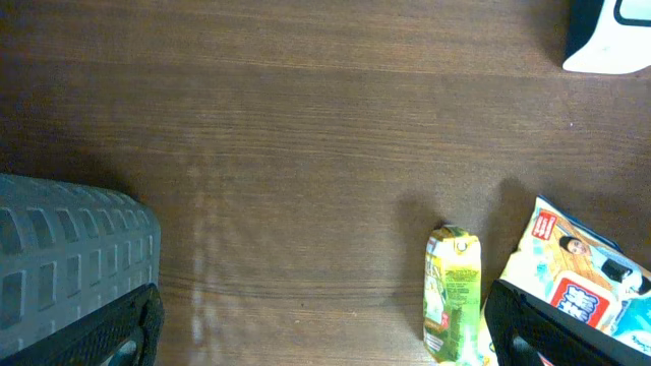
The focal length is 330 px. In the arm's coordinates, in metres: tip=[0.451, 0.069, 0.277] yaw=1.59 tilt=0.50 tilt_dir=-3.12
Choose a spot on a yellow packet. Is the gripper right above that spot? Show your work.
Yellow packet: at (453, 257)
Going straight down, the gripper lands at: (326, 224)
Offset right in the image ~ 0.129 m
Offset up in the image ~ -0.029 m
Image right, in the arm's axes = (cos(yaw), sin(yaw)) = (cos(1.59), sin(1.59)) = (-0.019, 1.000)
Image up, in the arm's axes = (-sin(yaw), cos(yaw)) = (-1.000, -0.019)
Move = offset right * image right + offset up * image up = 0.129 * (-0.019, 1.000) + (-0.029) * (-1.000, -0.019) = (0.027, 0.130) m
Target = tip + move = (0.451, 0.069) + (0.027, 0.130) = (0.478, 0.199) m
Length of the move = sqrt(0.027**2 + 0.130**2) = 0.133 m
Lined up (within 0.02 m)? 0.133 >= 0.02, so no
